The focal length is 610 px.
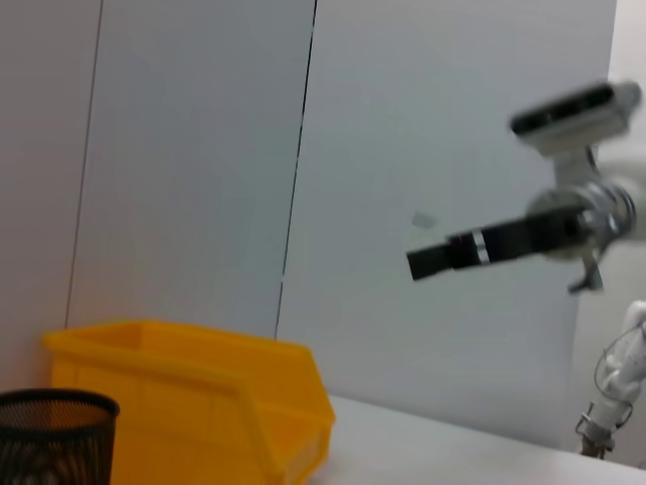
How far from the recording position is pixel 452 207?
82.5 cm

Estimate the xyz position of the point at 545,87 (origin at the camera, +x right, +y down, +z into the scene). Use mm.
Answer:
(289, -199, 783)

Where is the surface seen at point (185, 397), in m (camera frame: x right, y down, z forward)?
(-0.100, 0.116, 0.469)

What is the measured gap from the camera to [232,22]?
0.73 m

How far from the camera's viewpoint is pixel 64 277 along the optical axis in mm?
541

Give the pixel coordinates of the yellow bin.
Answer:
(202, 404)

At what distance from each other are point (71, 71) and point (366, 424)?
516 mm

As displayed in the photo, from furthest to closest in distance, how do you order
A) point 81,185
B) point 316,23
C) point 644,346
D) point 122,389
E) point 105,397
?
1. point 644,346
2. point 316,23
3. point 81,185
4. point 122,389
5. point 105,397

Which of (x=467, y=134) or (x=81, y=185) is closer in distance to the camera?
(x=81, y=185)

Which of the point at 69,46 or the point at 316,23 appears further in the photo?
the point at 316,23

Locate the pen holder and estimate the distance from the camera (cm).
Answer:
[50, 435], 34.7 cm

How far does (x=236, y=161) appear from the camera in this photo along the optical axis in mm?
771

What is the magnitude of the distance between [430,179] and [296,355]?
0.37 m

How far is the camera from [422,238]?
0.84 metres

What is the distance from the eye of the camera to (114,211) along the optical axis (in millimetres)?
587

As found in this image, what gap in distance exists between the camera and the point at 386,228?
2.812 ft

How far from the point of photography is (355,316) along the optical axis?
873mm

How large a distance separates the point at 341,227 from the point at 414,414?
27.6cm

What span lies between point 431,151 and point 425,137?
2.0cm
